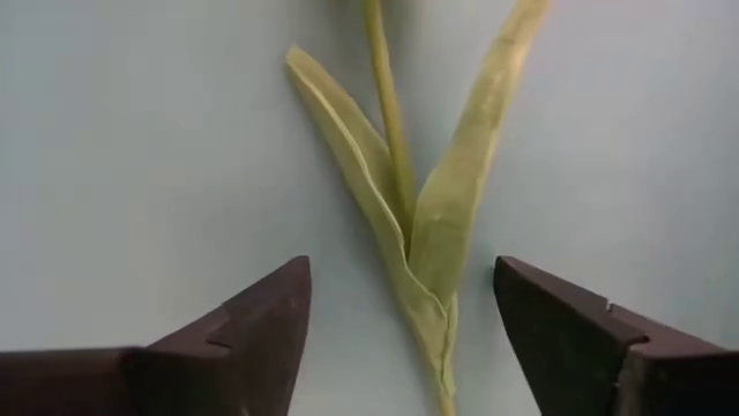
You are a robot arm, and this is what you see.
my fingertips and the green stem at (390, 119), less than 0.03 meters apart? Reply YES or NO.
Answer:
NO
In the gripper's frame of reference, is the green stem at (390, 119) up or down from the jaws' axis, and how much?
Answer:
0.042 meters up
